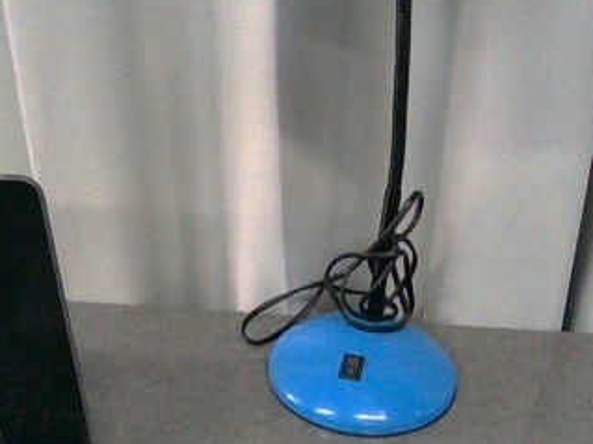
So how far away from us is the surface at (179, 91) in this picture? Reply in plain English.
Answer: 0.585 m.
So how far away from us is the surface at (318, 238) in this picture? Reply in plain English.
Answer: Roughly 0.618 m.
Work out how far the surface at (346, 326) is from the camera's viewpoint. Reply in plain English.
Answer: About 0.562 m.
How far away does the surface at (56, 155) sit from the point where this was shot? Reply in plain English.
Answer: About 0.576 m.
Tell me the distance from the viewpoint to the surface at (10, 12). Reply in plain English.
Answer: It's 0.520 m away.
